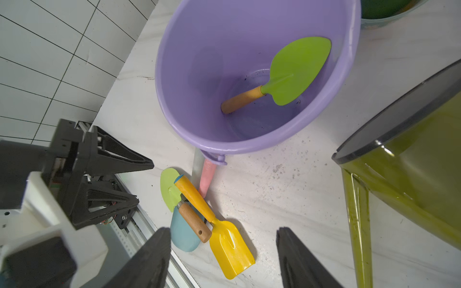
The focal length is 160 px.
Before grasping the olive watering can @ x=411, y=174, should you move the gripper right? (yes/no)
Yes.
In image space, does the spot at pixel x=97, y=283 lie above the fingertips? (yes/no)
No.
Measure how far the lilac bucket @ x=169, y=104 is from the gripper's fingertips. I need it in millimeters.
153 mm.
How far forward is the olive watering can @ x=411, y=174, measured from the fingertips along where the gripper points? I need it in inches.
2.9 in.
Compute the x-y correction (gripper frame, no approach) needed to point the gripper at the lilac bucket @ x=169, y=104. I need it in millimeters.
67 mm left, 41 mm up.
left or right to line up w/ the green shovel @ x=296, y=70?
Right.
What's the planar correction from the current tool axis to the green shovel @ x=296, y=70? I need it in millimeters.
94 mm right, 74 mm up.
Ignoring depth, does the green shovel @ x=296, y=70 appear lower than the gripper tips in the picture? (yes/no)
No.
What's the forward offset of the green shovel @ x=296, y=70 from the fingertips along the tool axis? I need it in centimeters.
16.9 cm.
